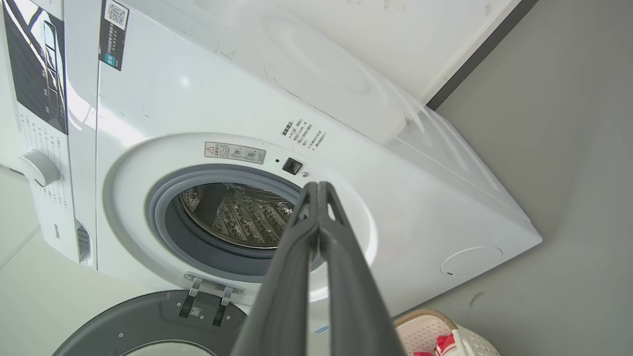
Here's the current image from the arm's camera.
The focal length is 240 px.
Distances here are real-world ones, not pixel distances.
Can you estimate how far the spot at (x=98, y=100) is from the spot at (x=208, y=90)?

140mm

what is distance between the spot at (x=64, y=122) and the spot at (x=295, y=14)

656mm

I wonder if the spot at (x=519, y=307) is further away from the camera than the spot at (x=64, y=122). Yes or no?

yes

